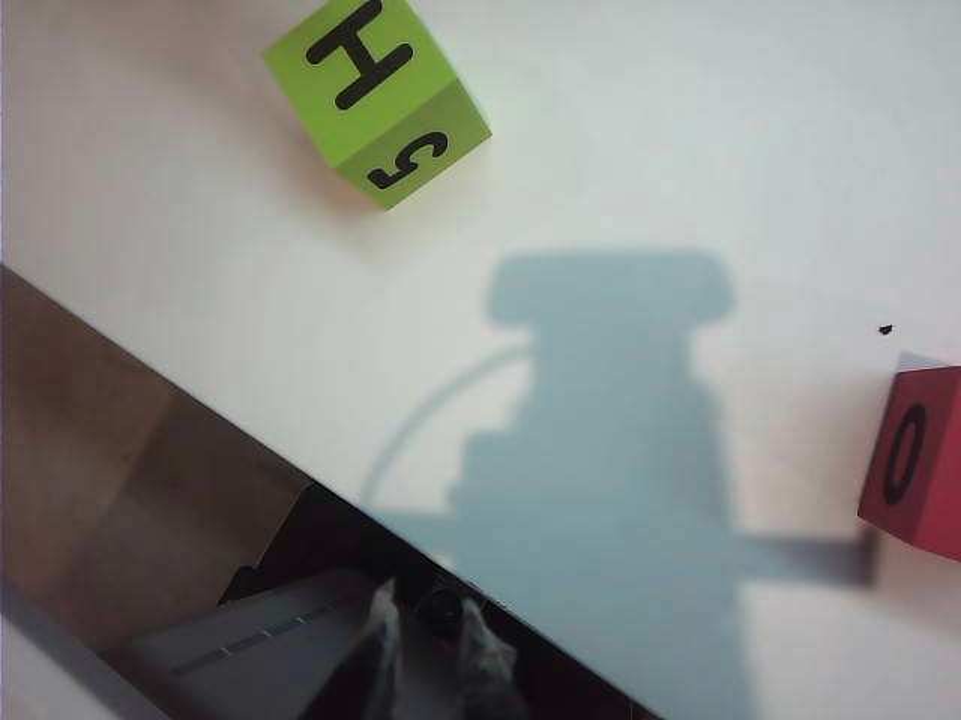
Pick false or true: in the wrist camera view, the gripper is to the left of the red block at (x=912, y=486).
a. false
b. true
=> b
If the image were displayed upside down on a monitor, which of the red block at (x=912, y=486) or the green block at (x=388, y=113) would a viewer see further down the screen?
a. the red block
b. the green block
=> b
